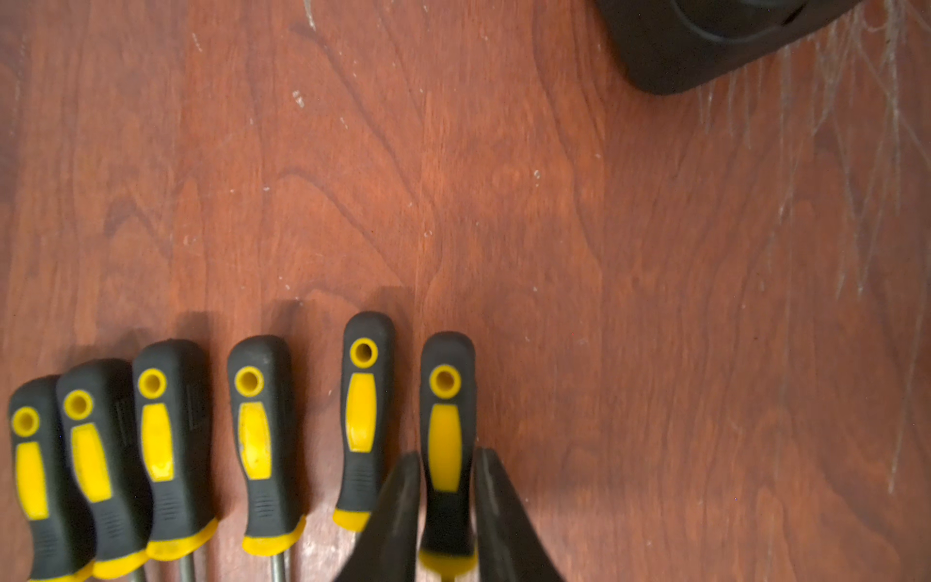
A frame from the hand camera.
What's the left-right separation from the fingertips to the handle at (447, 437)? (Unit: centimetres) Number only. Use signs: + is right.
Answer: -0.3
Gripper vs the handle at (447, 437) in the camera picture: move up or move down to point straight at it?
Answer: up
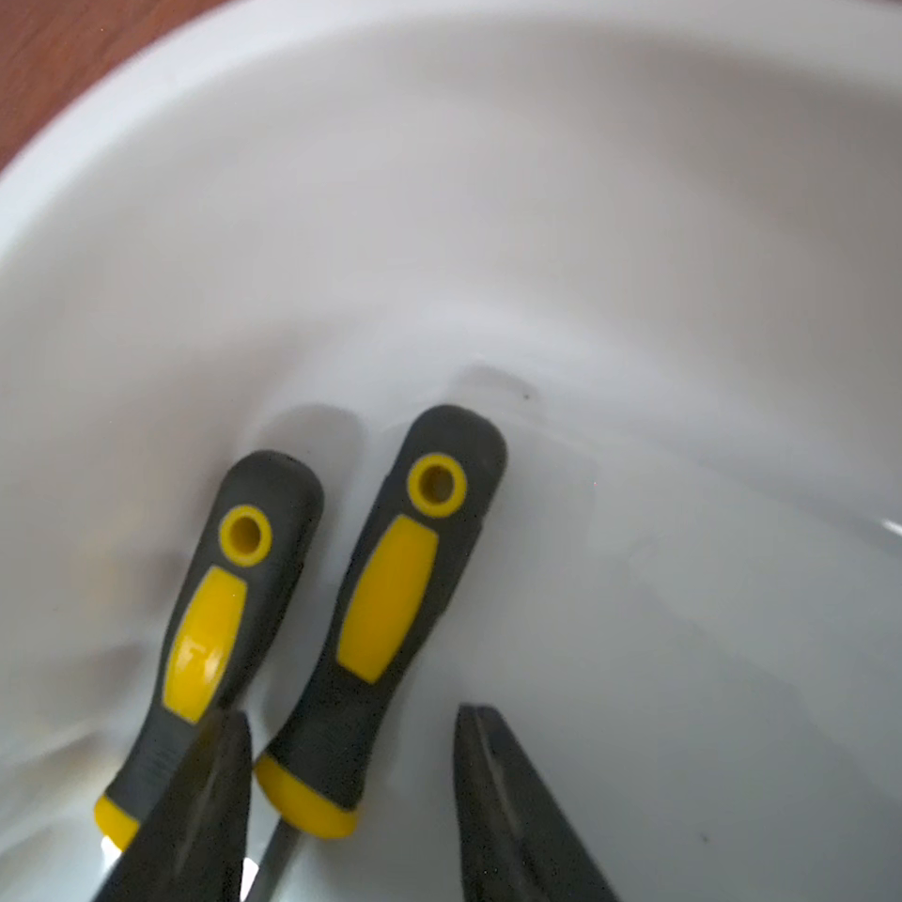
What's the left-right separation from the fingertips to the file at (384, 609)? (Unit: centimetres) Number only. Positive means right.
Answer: 0.2
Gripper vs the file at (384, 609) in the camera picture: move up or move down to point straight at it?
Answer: up
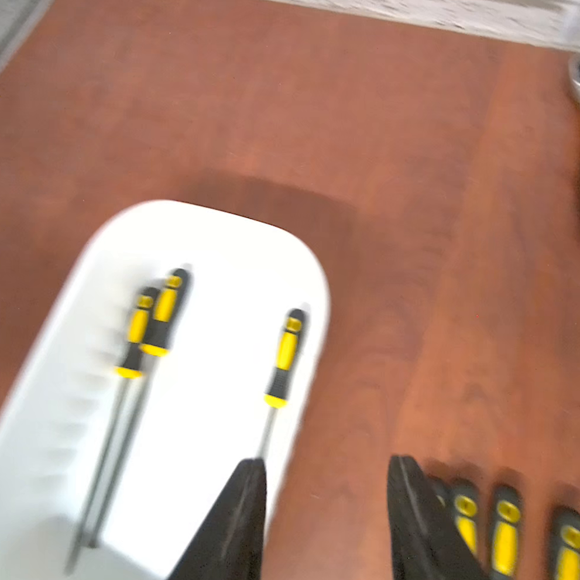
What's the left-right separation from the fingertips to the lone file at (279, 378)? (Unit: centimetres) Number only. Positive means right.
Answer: -3.8
